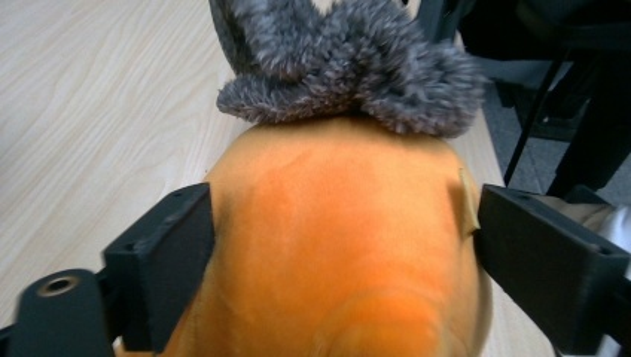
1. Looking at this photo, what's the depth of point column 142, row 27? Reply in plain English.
Point column 142, row 27 lies at roughly 34.2 cm from the camera.
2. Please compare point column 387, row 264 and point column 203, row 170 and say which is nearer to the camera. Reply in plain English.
Of point column 387, row 264 and point column 203, row 170, the shallower in depth is point column 387, row 264.
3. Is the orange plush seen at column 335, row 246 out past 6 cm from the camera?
Yep
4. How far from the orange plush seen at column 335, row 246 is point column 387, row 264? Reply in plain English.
From point column 387, row 264 to the orange plush seen at column 335, row 246 it is 1.3 cm.
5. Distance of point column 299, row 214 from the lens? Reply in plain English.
From the viewpoint of this photo, point column 299, row 214 is 8.3 cm away.
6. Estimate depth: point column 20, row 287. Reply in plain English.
Point column 20, row 287 lies at roughly 17.1 cm from the camera.
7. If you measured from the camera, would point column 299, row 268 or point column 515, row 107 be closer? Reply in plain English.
The nearer to the camera, of point column 299, row 268 and point column 515, row 107, is point column 299, row 268.
